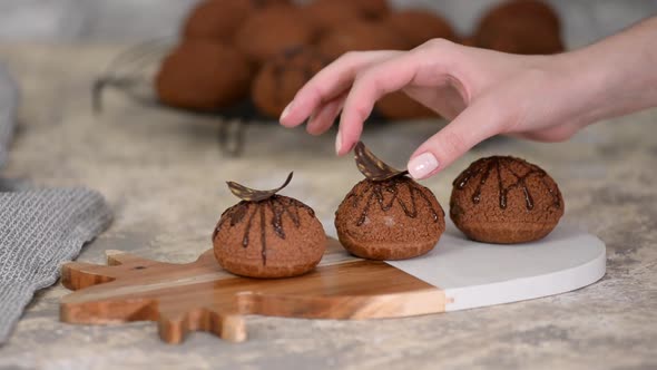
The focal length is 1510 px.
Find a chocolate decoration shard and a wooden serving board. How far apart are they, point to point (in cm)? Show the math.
Chocolate decoration shard: pixel (255, 193), depth ≈ 94.9 cm
Wooden serving board: pixel (327, 283), depth ≈ 93.1 cm
Gap in the image plane ≈ 7.2 cm
Depth gap = 94.9 − 93.1 = 1.8 cm
Distance = √(gap in the image plane² + depth gap²) = √(7.2² + 1.8²) = 7.4 cm
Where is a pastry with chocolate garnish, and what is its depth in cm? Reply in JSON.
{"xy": [388, 213], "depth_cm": 96.3}
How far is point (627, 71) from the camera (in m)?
1.043
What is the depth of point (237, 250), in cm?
93.1
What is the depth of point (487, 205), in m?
0.999
